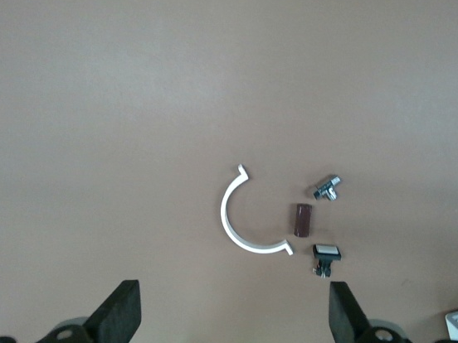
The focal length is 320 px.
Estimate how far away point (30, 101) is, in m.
0.606
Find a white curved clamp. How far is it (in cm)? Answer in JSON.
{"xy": [250, 247], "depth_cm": 62.6}
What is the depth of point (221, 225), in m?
0.642
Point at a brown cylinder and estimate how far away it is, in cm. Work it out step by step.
Location: (303, 219)
Edges: (301, 237), (304, 204)
Span in the image = √((304 - 301)² + (237 - 204)²) = 33 px
True span ≈ 6.4 cm
Depth = focal length × true span / span in the image = 320 × 6.4 / 33 = 62.1 cm
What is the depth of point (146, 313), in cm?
67.7
